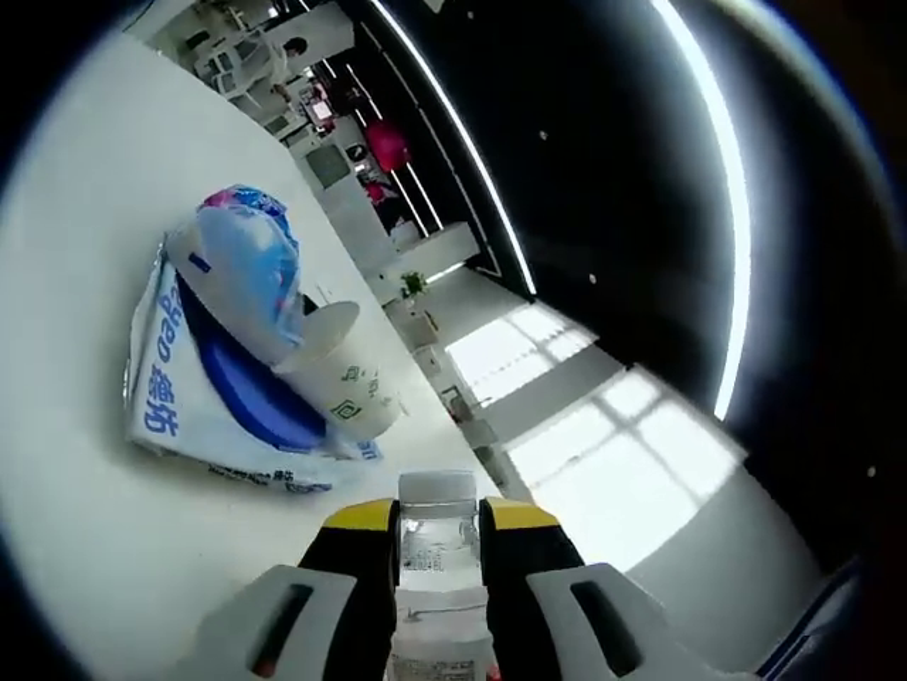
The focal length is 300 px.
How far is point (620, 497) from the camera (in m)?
1.994
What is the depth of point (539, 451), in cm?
274.3
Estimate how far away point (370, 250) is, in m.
1.230
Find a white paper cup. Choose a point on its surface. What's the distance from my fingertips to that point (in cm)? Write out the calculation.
Where the fingertips would meet: at (441, 476), depth ≈ 12.4 cm
White paper cup: at (335, 372), depth ≈ 16.9 cm
Ahead = object depth - fingertip depth = 16.9 - 12.4 = 4.5 cm
Right of the fingertips ≈ -6.4 cm
Down from the fingertips ≈ -4.3 cm
Distance = sqrt(ahead^2 + right^2 + down^2) = sqrt(4.5^2 + (-6.4)^2 + (-4.3)^2) = 8.9 cm
